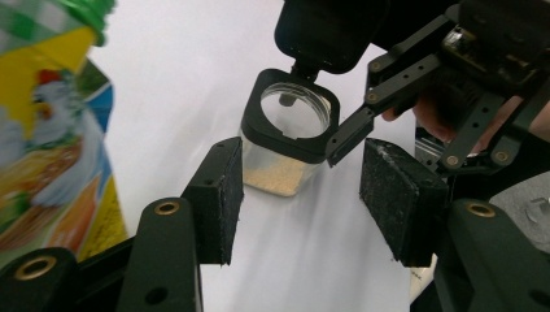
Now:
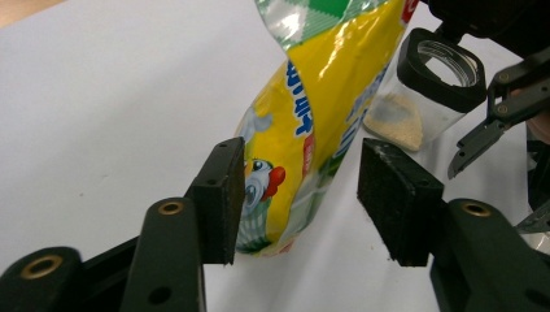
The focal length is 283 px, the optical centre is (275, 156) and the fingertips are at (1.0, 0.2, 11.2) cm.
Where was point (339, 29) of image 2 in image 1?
out of view
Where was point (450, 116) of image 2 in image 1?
[309, 165]
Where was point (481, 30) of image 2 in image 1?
[336, 66]
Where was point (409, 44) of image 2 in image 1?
[254, 93]
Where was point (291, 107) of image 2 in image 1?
out of view
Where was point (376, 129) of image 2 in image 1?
[248, 178]
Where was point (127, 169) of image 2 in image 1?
out of view
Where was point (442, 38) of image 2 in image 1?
[297, 77]
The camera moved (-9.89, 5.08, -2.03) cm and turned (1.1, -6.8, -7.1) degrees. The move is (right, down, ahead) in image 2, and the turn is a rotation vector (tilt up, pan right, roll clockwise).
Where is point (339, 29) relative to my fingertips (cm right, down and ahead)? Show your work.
In image 1: out of view, so can't triangulate
Depth ≈ 9.4 cm
Right of the camera = (x - centre x) · depth / focal length = (339 - 275) · 9.4 / 283 = 2.1 cm
Down from the camera = (y - centre y) · depth / focal length = (29 - 156) · 9.4 / 283 = -4.2 cm
Offset = (right, down, depth) - fingertips = (2.1, -4.2, 9.4) - (1.0, 0.2, 11.2) = (1.1, -4.4, -1.8) cm
Would the fingertips close on that exact spot? no
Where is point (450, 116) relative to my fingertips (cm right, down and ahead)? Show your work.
In image 1: (309, 165)
Lens distortion: small
With the camera's turn undone = (309, 165) rotated by (-1.1, 6.8, 7.1) degrees = (342, 177)
Parallax in x = 342 - 450 = -108 px
Pixels from centre = 342 - 275 = 67 px
Depth = (focal length · move right - pixels from centre · move ahead) / parallax = (283 · (-9.89) - 67 · (-2.03)) / (-108) = (-2798.87 - (-136.01)) / (-108) = -2662.86 / (-108) = 24.7 cm
Right of the camera ≈ 15.5 cm
Down from the camera ≈ -3.5 cm
Offset = (right, down, depth) - fingertips = (15.5, -3.5, 24.7) - (1.0, 0.2, 11.2) = (14.5, -3.7, 13.5) cm
Would the fingertips close on that exact spot? no
